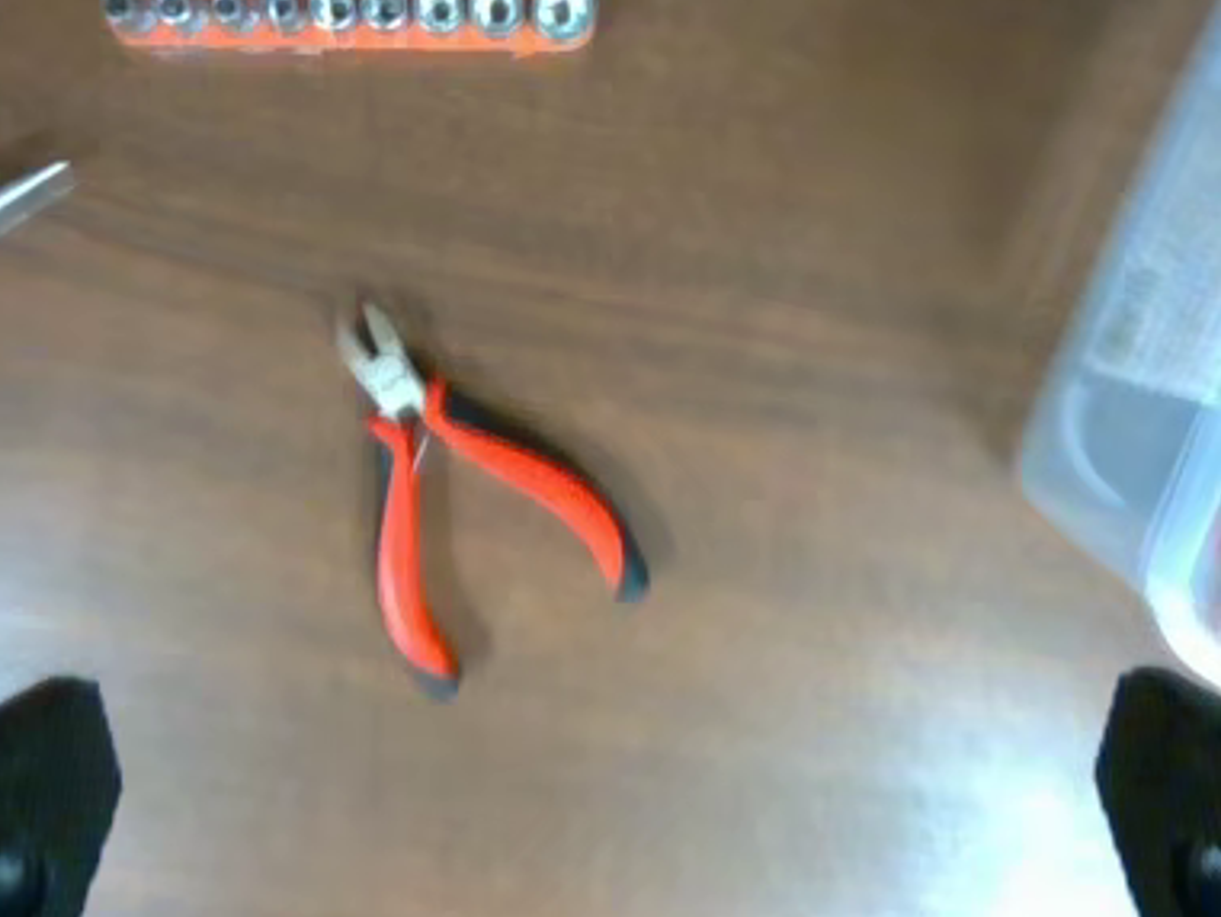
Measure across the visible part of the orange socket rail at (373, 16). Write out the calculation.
Actual span ≈ 12.0 cm
Endpoints: (107, 21), (594, 13)
Span in the image = √((594 − 107)² + (21 − 13)²) = 487 px
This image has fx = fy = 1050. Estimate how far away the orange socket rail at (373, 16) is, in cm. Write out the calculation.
Depth = focal length × actual span / span in the image = 1050 × 12.0 / 487 = 25.9 cm
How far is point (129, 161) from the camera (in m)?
0.273
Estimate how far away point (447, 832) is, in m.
0.306
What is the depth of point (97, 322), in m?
0.278
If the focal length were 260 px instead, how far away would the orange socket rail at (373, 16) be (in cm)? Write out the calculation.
Depth = focal length × actual span / span in the image = 260 × 12.0 / 487 = 6.4 cm
